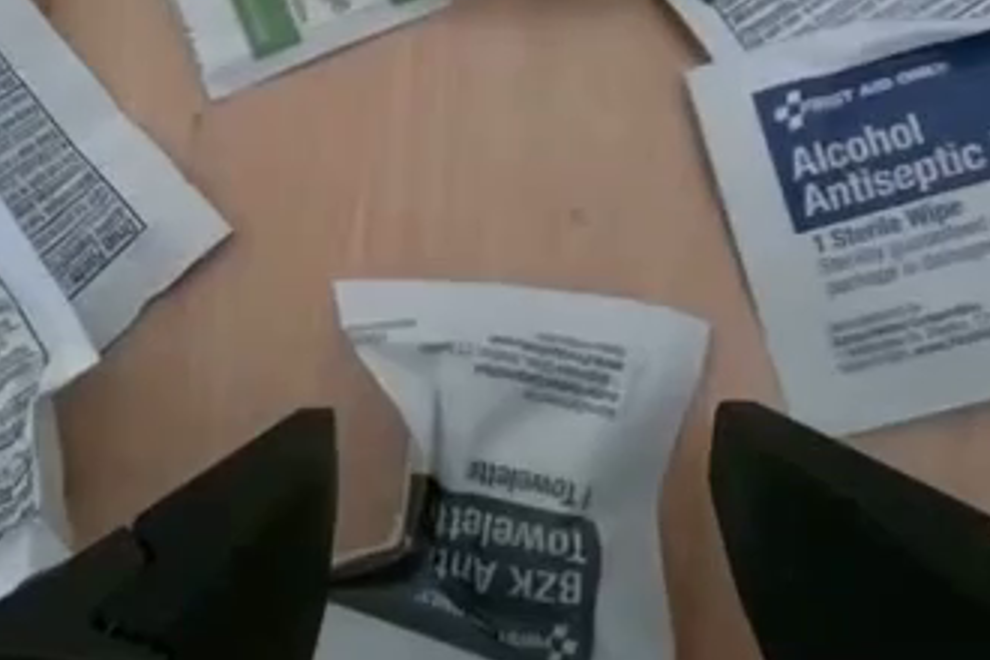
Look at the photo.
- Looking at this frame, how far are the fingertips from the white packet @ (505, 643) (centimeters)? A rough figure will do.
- 3 cm.
